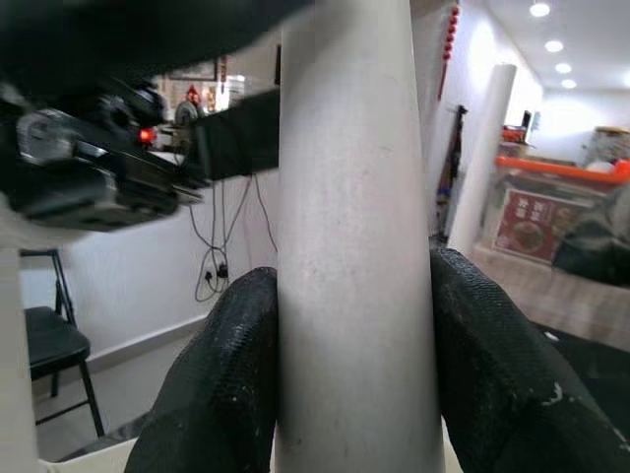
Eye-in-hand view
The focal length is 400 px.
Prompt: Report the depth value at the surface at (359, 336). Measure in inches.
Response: 2.9

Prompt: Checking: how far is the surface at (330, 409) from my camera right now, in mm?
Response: 71

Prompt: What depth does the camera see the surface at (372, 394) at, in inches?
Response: 2.8

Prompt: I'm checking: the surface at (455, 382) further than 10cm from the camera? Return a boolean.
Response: False

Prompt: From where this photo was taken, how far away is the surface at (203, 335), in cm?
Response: 7.0

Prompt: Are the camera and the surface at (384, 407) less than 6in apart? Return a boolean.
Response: True

